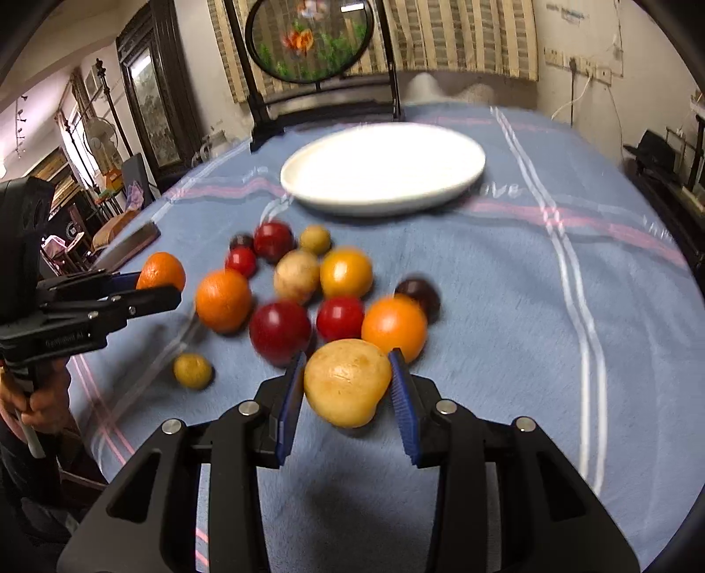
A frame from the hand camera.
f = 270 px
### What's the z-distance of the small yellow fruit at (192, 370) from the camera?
Roughly 6.2 inches.

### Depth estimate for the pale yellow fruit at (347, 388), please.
Roughly 3.9 inches.

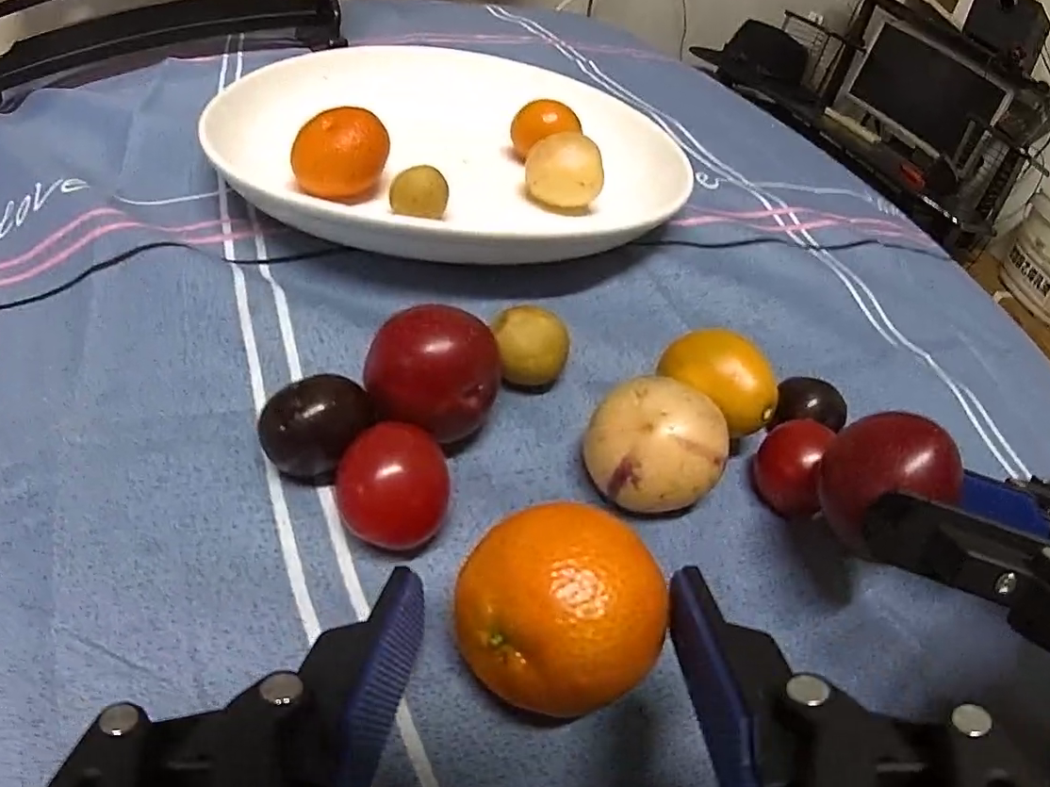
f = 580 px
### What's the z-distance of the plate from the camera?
Roughly 8.7 inches.

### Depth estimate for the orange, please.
Roughly 4.0 inches.

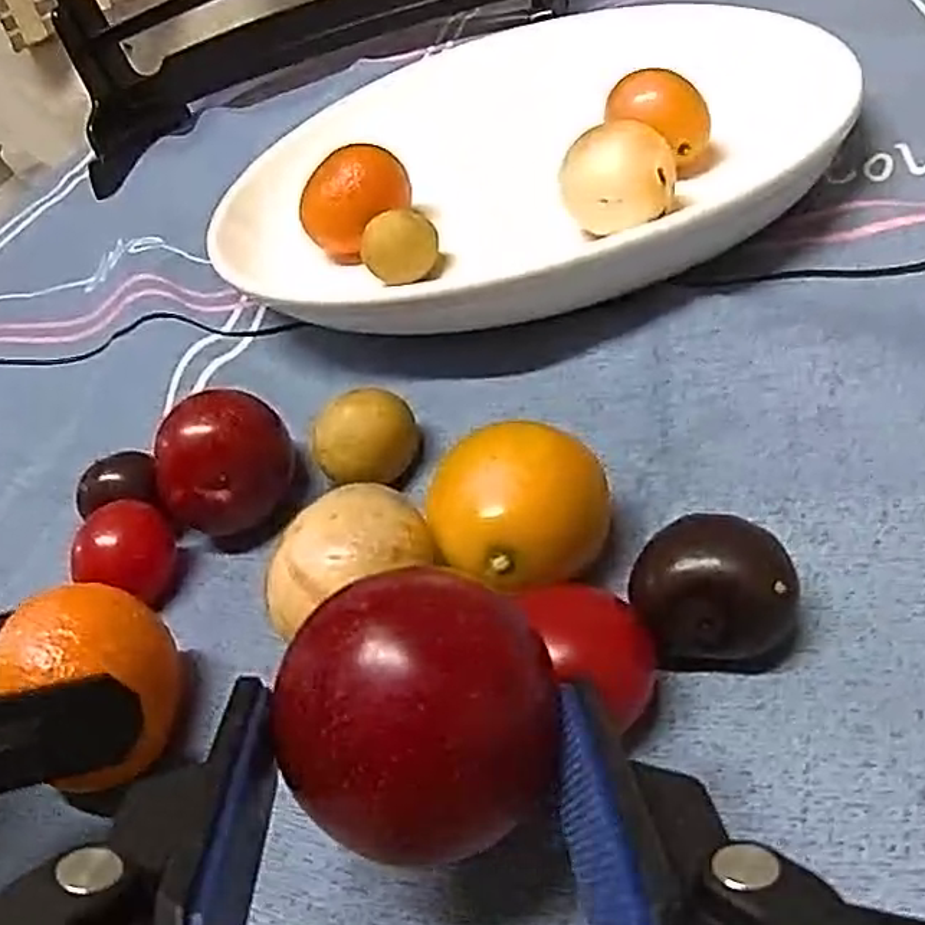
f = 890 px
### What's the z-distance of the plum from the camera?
Roughly 4.0 inches.

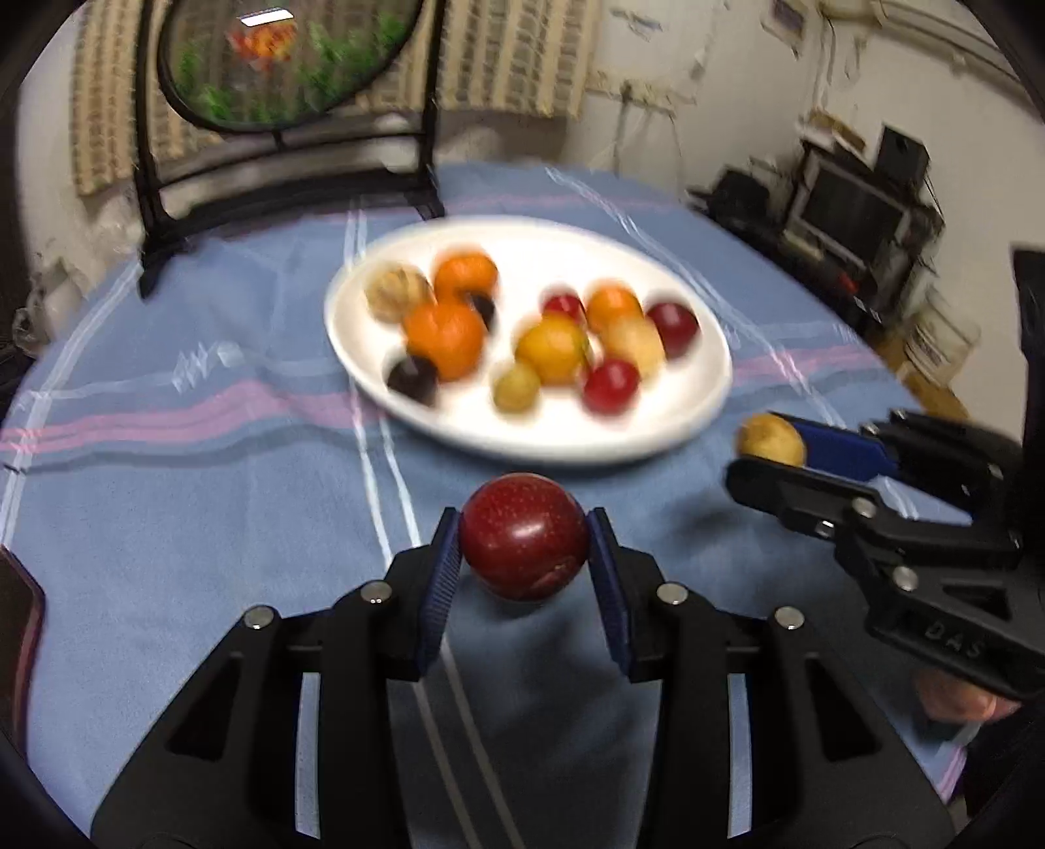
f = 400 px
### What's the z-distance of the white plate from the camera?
Roughly 7.1 inches.

